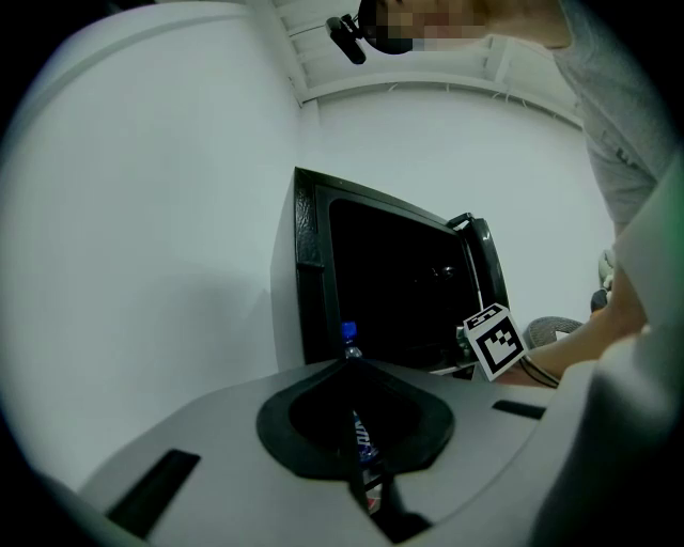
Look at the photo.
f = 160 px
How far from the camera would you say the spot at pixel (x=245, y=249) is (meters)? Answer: About 0.410 meters
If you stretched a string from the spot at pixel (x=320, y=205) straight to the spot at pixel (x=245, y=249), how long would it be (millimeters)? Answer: About 367 millimeters
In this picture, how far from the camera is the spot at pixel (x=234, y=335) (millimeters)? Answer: About 324 millimeters
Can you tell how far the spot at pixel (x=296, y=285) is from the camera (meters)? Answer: About 0.123 meters
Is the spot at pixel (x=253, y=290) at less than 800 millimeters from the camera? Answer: Yes
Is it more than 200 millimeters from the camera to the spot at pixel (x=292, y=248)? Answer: No
